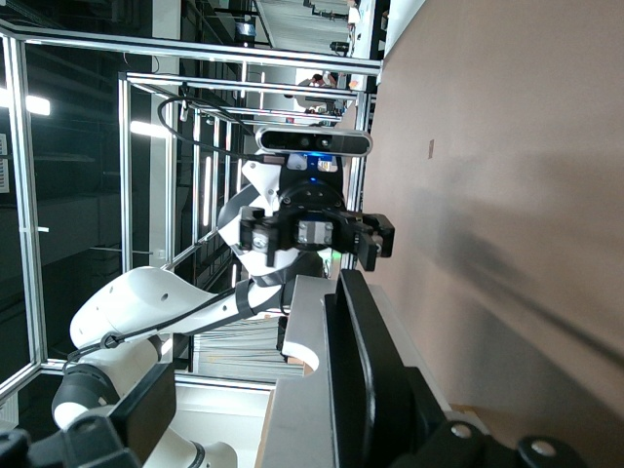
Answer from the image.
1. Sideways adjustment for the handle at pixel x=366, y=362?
3.0 cm right
